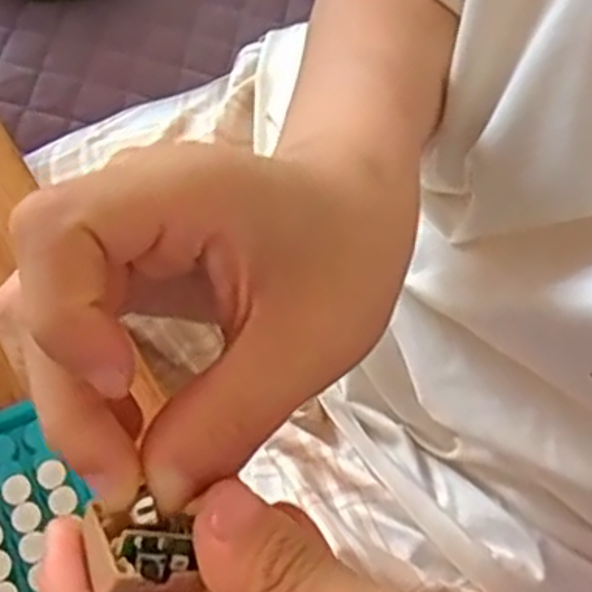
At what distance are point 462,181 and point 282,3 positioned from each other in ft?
1.10

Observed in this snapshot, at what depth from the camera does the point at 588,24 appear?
0.26 metres

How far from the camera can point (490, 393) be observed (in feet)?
1.21

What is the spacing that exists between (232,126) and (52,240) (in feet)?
1.03

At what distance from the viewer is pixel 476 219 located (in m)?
0.34

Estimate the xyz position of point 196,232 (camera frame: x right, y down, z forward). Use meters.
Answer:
(-0.020, -0.013, 0.179)

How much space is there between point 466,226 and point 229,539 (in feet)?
0.65

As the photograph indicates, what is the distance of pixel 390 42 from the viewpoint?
30.1cm

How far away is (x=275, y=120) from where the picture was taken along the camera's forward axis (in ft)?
1.49

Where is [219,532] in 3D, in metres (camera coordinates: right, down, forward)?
(-0.015, 0.044, 0.179)

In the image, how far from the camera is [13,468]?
1.209 ft

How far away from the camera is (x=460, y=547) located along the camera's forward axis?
397 mm

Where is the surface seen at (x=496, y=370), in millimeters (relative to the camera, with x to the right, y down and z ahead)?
(77, 27, 369)

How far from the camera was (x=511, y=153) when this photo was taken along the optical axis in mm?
296

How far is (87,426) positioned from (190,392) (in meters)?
0.02

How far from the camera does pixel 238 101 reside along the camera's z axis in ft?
1.54

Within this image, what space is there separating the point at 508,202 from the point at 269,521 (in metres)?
0.17
